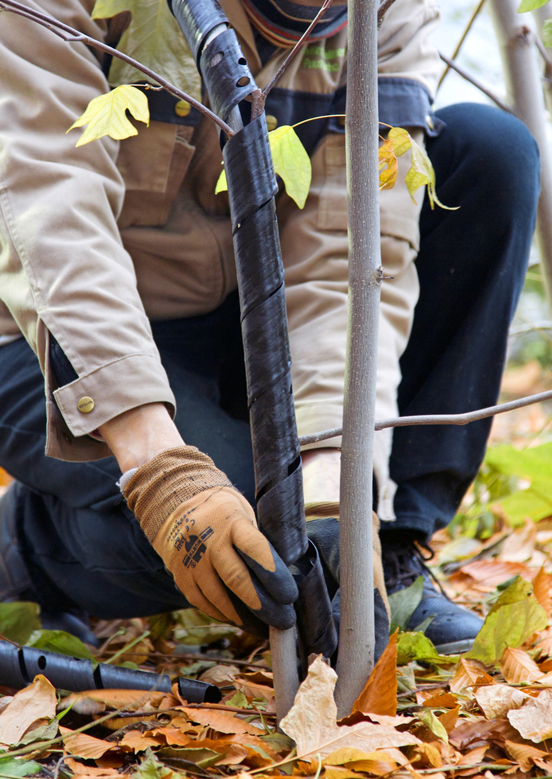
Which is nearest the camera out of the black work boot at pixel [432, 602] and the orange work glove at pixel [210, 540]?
The orange work glove.
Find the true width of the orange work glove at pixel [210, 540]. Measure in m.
0.089m.
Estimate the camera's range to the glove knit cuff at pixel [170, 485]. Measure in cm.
89.6cm.
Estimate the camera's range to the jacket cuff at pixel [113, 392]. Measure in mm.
953mm.
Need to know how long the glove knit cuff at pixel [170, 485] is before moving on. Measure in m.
0.086m.
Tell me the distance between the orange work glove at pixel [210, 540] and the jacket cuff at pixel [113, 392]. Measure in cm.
18.8cm.
